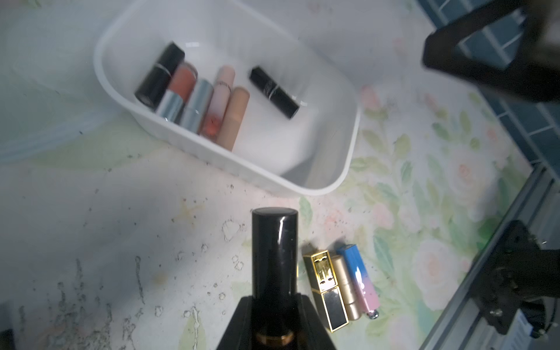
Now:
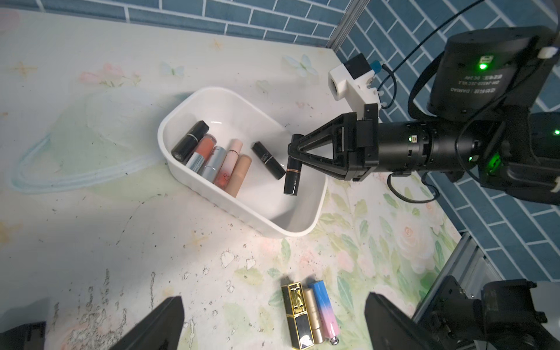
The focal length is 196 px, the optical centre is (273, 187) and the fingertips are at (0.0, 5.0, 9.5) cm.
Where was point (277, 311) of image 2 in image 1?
[300, 285]
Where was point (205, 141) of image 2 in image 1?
[182, 73]
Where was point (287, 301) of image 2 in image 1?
[311, 274]
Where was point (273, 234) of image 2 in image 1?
[287, 192]
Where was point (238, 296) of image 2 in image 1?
[249, 273]
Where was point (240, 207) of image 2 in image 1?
[238, 163]
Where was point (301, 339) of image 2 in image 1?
[331, 317]
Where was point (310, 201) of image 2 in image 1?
[335, 144]
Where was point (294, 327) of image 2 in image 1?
[321, 303]
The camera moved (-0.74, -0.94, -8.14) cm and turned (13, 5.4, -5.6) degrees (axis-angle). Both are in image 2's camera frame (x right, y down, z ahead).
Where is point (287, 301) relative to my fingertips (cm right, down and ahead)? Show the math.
In image 1: (311, 274)
Lens distortion: small, but non-square pixels can throw off triangulation
Depth by eye ≈ 27.8 cm
Right of the camera ≈ 2.0 cm
Down from the camera ≈ 15.1 cm
From the fingertips = (right, down, depth) - fingertips = (2.0, 15.1, 27.8) - (0.0, 5.0, 9.5) = (2.0, 10.1, 18.3) cm
Would the fingertips close on that exact spot? no
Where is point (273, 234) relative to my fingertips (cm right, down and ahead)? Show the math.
In image 1: (287, 192)
Lens distortion: small
Corrected for the turn = (287, 192) rotated by (-13, -5.4, 5.6) degrees = (266, 238)
Disparity in x = 266 - 273 = -7 px, too small to triangulate
Depth by eye ≈ 28.0 cm
Right of the camera ≈ 0.0 cm
Down from the camera ≈ 6.2 cm
From the fingertips = (right, down, depth) - fingertips = (0.0, 6.2, 28.0) - (0.0, 5.0, 9.5) = (0.0, 1.2, 18.5) cm
Would the fingertips close on that exact spot? no
